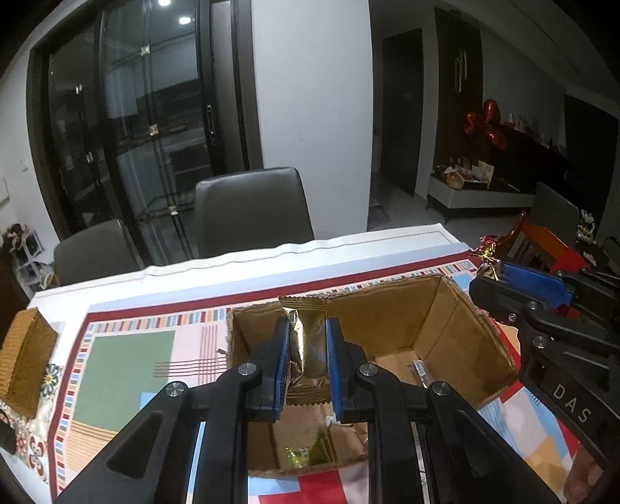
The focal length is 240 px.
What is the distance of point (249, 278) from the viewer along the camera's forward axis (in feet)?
1.554

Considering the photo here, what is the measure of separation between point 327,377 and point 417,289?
17.6 cm

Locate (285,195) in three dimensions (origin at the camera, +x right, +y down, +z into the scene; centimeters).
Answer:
(-7.8, -18.5, 76.6)

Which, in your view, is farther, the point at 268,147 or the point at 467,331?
the point at 268,147

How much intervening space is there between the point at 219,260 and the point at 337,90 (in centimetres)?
100.4

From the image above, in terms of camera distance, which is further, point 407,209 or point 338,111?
point 407,209

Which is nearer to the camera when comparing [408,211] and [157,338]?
[157,338]

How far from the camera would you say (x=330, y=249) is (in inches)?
21.44

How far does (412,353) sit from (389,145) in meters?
3.249

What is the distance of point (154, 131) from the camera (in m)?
0.981

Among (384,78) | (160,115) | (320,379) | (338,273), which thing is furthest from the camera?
(384,78)

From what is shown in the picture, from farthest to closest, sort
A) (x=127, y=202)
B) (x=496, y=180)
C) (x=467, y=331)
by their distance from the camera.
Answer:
1. (x=496, y=180)
2. (x=127, y=202)
3. (x=467, y=331)

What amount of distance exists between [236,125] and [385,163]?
2.649 metres

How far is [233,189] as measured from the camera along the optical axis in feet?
2.419

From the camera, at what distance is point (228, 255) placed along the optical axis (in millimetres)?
539

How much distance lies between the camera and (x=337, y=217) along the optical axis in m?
1.405

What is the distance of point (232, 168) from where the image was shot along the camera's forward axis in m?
1.222

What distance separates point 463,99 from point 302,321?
269.3 centimetres

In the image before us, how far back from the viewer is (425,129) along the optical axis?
2.104m

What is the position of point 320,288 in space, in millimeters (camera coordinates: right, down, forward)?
(19, 68, 441)

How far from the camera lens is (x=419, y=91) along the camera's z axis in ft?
6.493

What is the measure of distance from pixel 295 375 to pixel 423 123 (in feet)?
9.103

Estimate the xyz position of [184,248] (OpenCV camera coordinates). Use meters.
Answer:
(-0.821, -0.033, 1.422)
